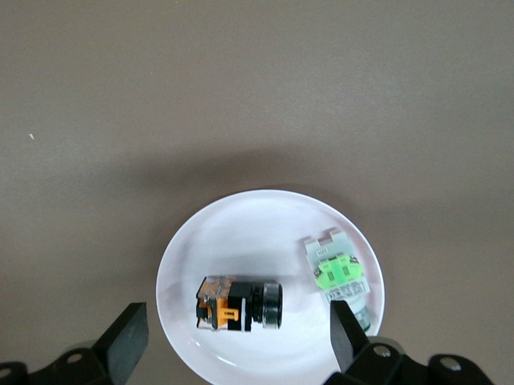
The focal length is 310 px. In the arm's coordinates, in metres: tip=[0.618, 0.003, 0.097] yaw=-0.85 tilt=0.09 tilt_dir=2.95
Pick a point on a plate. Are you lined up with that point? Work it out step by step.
Plate: pixel (249, 233)
Spot straight below the gripper: (252, 245)
Gap right in the image ≈ -0.002 m
Gap up in the image ≈ 0.011 m
Image right, in the arm's axes = (cos(yaw), sin(yaw)) = (cos(-0.85), sin(-0.85)) = (0.660, -0.751)
Image up, in the arm's axes = (-sin(yaw), cos(yaw)) = (0.751, 0.660)
Move = gap right * image right + gap up * image up = -0.002 * (0.660, -0.751) + 0.011 * (0.751, 0.660) = (0.007, 0.009) m
Target = tip + move = (0.618, 0.003) + (0.007, 0.009) = (0.625, 0.012) m
Distance to move = sqrt(0.007^2 + 0.009^2) = 0.011 m
Lined up (within 0.02 m)? 0.011 < 0.02, so yes
